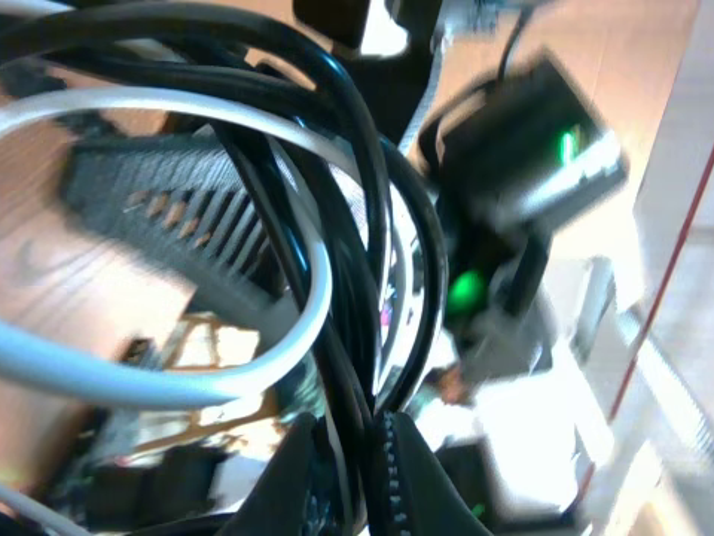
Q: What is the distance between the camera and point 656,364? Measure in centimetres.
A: approximately 344 cm
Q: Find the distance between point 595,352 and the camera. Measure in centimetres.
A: approximately 391 cm
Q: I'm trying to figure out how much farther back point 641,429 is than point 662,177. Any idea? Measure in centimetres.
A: approximately 53 cm
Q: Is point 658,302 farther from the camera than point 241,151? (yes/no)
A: yes
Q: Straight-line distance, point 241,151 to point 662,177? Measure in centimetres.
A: approximately 368 cm
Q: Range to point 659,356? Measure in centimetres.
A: approximately 342 cm
